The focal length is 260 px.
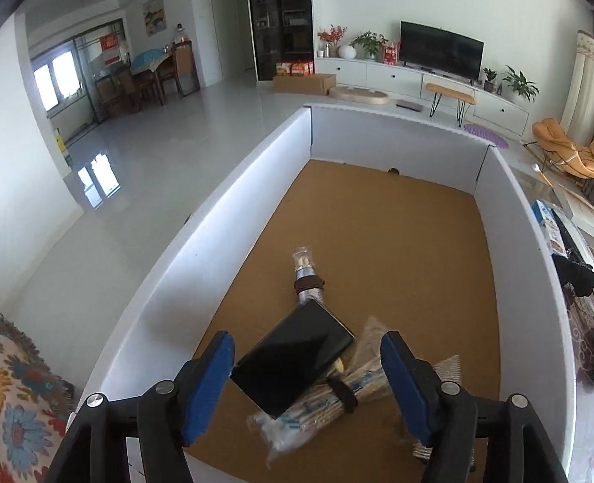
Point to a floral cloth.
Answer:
(20, 407)

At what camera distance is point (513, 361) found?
0.16 meters

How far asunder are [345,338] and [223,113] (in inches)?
110.96

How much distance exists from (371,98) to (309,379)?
2.68 m

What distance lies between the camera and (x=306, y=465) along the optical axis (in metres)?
0.14

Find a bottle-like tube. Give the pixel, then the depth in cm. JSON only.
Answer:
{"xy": [307, 280], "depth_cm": 24.4}

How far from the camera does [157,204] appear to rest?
1474 millimetres

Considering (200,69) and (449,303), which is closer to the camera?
(449,303)

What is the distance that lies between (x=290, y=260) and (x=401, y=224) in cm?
14.6

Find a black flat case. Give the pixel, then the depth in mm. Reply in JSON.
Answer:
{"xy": [295, 356], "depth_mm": 136}

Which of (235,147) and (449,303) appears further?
(235,147)

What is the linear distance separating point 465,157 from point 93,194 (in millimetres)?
2455

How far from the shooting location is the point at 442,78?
1.97 meters

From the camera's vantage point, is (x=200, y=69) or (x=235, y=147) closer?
(x=235, y=147)

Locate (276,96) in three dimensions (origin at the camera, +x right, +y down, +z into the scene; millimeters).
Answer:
(-245, -1660, 2638)

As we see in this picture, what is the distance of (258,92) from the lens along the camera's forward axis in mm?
2859

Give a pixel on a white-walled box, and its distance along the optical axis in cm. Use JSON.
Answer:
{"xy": [265, 153], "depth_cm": 27.8}

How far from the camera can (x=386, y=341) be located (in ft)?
0.32

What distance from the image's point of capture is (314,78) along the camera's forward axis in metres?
2.38

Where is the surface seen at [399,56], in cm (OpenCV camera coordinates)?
(107.1, -205.7, 215.8)

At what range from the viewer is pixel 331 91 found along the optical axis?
7.899 ft
